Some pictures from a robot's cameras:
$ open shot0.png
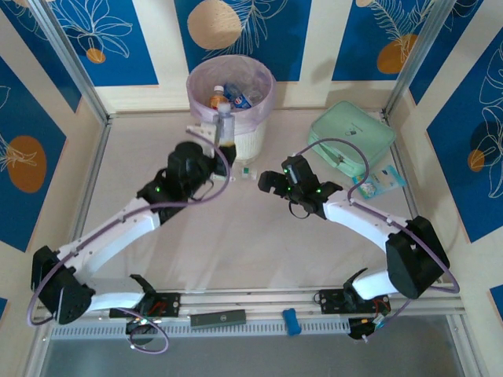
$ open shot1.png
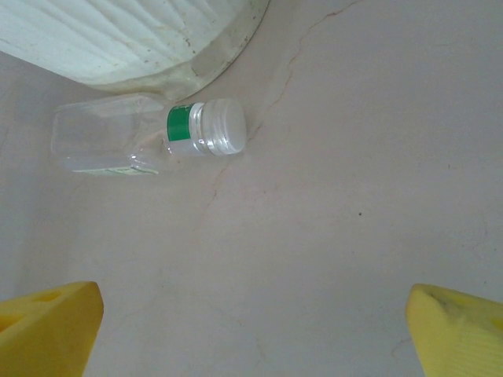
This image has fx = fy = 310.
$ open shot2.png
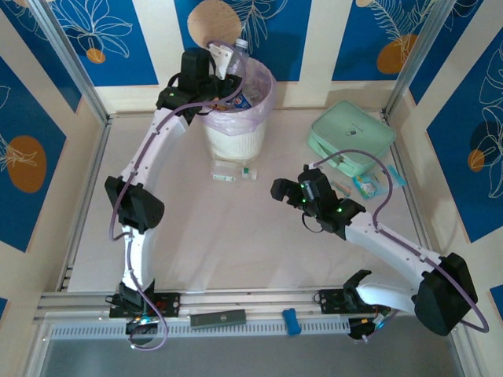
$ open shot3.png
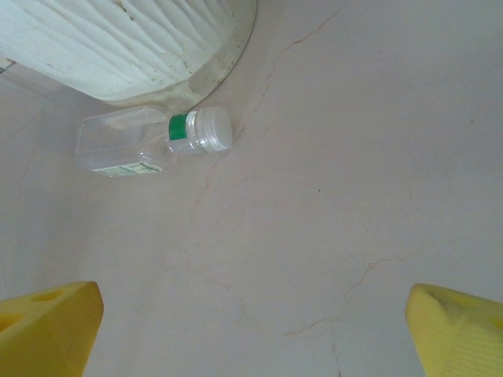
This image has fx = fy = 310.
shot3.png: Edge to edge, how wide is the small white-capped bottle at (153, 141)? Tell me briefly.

Close to 0.064 m.

